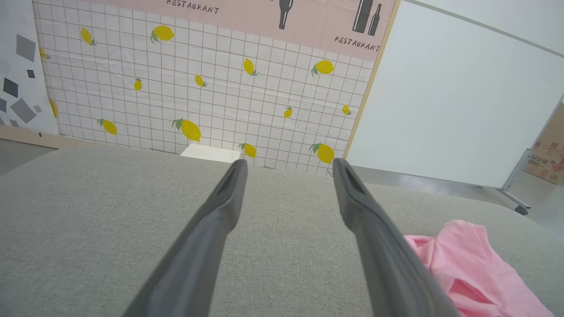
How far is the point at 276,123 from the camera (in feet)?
2.914

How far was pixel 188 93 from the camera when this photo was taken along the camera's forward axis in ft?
2.709

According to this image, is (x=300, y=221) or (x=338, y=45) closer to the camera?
(x=300, y=221)

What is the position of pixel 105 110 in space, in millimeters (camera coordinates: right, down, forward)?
(-716, -159, 849)

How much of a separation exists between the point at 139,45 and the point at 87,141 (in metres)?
0.508

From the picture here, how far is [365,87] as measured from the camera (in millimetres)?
836

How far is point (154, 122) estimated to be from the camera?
0.877 m

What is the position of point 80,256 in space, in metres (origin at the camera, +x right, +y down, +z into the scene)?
(-0.201, 0.107, 0.202)

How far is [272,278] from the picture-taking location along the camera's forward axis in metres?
0.220

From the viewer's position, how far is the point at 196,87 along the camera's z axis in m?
0.818

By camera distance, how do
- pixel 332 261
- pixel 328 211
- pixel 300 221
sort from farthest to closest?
pixel 328 211 > pixel 300 221 > pixel 332 261

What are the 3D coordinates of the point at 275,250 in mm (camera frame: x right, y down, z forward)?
(-7, 120, 251)

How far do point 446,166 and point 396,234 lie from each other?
1431 mm

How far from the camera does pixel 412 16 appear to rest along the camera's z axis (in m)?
0.861

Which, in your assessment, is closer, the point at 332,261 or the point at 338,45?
the point at 332,261

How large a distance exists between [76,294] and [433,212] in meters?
0.519

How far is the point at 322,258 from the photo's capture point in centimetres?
25.3

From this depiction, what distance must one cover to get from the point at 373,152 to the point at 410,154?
0.203 metres

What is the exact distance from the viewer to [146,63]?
0.774 m

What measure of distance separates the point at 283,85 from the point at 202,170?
546 millimetres

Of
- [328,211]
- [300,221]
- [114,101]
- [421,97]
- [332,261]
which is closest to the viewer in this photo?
[332,261]

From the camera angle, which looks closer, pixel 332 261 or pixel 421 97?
pixel 332 261

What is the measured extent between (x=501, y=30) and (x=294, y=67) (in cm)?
95.6
